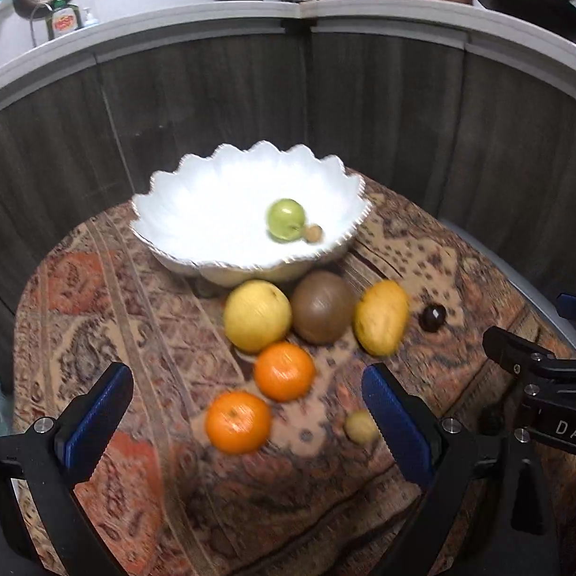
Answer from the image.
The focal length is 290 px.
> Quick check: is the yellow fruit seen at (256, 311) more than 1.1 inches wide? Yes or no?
Yes.
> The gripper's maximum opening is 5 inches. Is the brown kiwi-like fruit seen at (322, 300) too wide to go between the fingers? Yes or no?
No.
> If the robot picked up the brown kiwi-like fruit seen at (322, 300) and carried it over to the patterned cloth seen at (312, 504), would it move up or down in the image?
Down.
